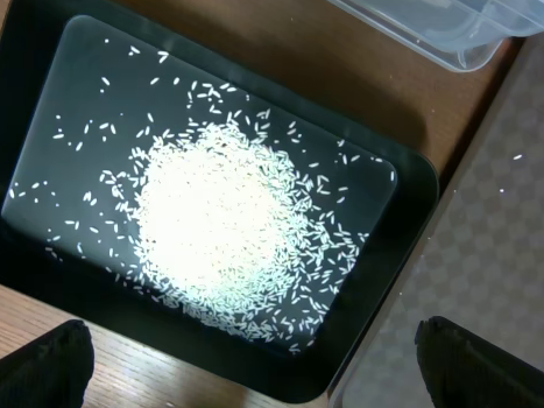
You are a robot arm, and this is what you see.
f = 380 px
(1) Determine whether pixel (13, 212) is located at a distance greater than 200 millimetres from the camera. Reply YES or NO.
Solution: YES
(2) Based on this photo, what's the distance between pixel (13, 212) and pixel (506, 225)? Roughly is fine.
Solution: About 354 millimetres
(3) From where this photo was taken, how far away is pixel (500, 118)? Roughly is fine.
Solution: About 263 millimetres
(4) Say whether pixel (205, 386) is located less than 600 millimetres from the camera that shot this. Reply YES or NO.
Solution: YES
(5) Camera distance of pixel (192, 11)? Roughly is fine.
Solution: About 242 millimetres
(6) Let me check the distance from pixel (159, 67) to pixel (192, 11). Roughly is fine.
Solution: About 42 millimetres
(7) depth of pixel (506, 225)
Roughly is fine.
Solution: About 279 millimetres
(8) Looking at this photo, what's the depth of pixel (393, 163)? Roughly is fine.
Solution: About 264 millimetres
